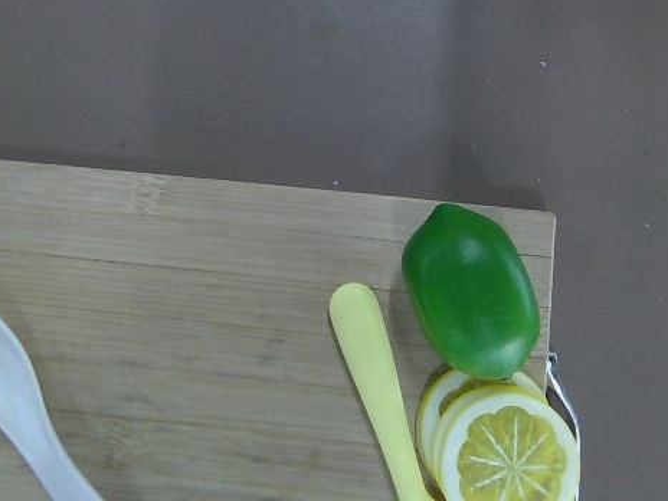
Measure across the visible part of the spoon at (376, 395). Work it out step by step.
Real span ≈ 1.7 cm
Opposite edges: (361, 400), (400, 389)
Apparent span = sqrt((400 - 361)^2 + (400 - 389)^2) = 41 px
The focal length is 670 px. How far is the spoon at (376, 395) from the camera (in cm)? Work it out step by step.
Depth = focal length * real span / apparent span = 670 * 1.7 / 41 = 27.8 cm
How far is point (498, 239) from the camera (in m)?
0.264
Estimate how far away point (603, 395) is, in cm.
30.8
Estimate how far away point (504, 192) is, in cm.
32.1
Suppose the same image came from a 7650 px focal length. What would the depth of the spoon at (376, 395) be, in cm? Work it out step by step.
Depth = focal length * real span / apparent span = 7650 * 1.7 / 41 = 317.2 cm
